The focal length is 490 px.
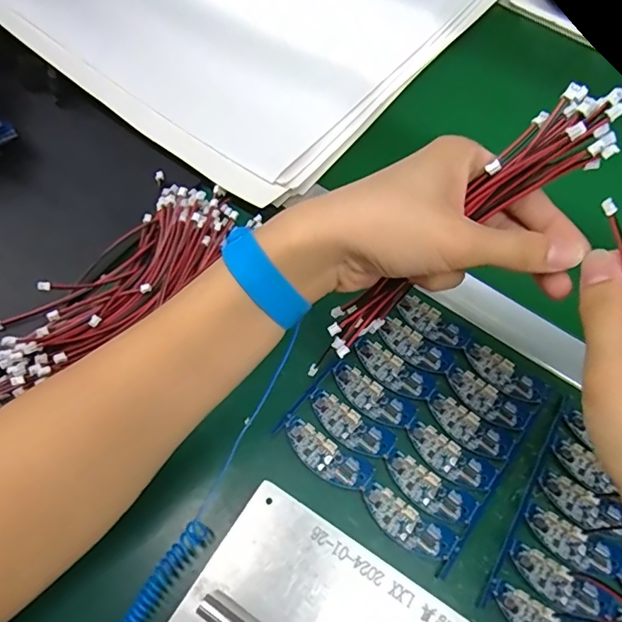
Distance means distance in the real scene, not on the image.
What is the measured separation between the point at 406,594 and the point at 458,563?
0.041 meters

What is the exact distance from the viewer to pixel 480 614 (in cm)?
29.1

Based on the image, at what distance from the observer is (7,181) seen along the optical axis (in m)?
0.425

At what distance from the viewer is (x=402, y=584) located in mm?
289

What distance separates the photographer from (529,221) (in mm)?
254

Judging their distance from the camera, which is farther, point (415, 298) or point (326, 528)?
point (415, 298)

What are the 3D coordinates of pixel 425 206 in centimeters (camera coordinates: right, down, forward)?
(5.5, -5.0, 23.2)

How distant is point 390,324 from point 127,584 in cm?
24.5

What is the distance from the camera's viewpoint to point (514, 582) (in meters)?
0.296

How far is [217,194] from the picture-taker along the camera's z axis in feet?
1.359

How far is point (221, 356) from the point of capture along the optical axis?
0.240m

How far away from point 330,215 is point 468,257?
0.070 metres

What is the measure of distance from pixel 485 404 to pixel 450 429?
33 mm

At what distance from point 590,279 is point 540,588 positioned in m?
0.196

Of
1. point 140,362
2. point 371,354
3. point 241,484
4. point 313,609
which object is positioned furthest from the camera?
point 371,354

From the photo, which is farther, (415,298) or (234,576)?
(415,298)

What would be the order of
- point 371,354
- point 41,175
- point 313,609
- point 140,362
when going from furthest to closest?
point 41,175 → point 371,354 → point 313,609 → point 140,362

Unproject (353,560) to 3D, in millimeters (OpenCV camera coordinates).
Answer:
(26, 151, 294)

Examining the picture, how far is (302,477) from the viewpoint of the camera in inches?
12.83

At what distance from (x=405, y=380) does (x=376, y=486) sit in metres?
0.078

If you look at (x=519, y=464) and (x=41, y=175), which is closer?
(x=519, y=464)

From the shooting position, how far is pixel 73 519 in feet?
0.796

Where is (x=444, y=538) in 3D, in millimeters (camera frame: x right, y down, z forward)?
(84, 143, 305)
